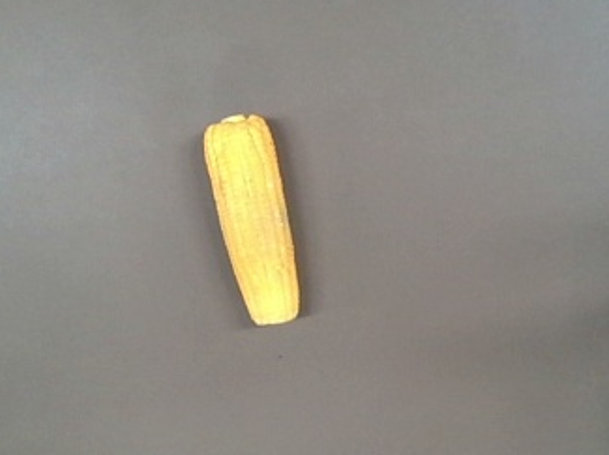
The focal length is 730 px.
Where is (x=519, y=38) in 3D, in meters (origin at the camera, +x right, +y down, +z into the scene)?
(0.160, -0.140, 0.545)

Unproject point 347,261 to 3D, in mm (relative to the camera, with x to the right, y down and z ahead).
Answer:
(33, 27, 566)

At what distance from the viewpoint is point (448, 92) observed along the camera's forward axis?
1.805ft

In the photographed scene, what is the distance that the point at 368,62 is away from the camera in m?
0.548

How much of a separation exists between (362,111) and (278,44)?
0.080m

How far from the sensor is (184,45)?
21.56 inches

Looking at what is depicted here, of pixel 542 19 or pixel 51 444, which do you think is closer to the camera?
pixel 542 19

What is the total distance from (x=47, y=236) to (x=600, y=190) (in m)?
0.429

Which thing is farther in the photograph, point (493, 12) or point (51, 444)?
point (51, 444)

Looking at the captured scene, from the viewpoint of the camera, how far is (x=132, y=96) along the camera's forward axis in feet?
1.812

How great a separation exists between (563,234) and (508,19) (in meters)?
0.168

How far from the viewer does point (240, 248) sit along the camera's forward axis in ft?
1.730

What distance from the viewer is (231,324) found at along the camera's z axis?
57.2 cm

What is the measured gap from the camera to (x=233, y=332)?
0.573 metres

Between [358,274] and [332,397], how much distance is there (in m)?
0.103

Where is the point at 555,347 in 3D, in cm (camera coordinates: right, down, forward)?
(19.9, 9.5, 57.2)

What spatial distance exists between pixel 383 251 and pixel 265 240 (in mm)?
98

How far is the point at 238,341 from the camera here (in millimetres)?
574

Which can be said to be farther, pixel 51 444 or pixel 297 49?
pixel 51 444

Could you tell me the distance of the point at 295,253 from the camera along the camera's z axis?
565mm

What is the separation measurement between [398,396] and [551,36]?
0.299 m
